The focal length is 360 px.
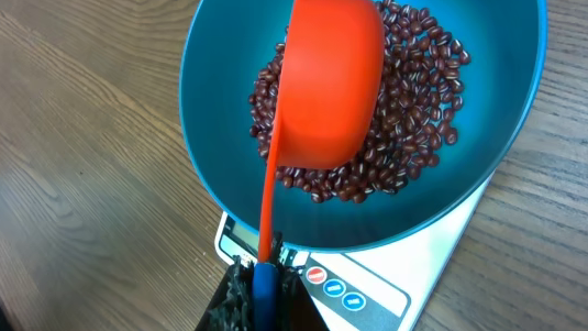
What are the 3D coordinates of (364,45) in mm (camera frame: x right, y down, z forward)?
(23, -40, 119)

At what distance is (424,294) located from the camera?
0.205 meters

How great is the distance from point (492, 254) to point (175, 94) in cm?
29.3

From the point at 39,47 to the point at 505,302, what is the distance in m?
0.623

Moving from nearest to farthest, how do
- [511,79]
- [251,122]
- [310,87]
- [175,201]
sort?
[310,87]
[511,79]
[251,122]
[175,201]

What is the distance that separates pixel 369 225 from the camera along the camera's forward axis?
6.58 inches

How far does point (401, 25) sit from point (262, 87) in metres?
0.088

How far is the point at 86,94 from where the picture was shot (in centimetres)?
42.3

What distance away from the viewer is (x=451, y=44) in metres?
0.186

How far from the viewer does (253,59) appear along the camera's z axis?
0.227 meters

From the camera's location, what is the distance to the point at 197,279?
1.028ft

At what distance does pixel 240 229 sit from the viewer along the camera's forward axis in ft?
0.898

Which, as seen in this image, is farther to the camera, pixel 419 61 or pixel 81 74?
pixel 81 74

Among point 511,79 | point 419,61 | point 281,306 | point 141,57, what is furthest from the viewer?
point 141,57

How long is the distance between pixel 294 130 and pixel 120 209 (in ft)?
1.045

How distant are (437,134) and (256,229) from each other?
103 mm

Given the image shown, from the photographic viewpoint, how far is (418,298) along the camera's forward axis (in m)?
0.206

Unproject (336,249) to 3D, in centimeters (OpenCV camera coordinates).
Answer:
(1.7, 3.3, 14.5)

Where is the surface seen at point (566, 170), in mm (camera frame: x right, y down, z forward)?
(143, 3, 196)

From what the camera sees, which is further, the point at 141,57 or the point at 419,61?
the point at 141,57

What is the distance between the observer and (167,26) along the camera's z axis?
1.172ft

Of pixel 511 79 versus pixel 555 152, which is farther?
pixel 555 152

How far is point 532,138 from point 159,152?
0.303 metres
